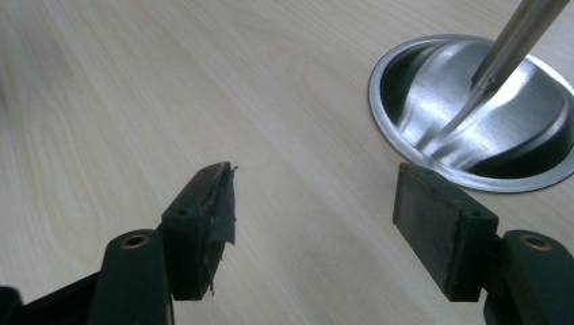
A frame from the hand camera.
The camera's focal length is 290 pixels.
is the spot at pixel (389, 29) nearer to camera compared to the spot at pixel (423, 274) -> No.
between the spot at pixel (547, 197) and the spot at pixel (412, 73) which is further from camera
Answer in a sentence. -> Measured from the camera, the farther of the spot at pixel (547, 197) and the spot at pixel (412, 73) is the spot at pixel (412, 73).
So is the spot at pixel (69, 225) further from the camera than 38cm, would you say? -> No.
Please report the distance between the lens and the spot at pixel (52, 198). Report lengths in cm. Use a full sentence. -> The distance from the camera to the spot at pixel (52, 198) comes out to 18.9cm.
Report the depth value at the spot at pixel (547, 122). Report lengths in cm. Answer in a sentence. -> The distance from the camera to the spot at pixel (547, 122) is 19.7cm.
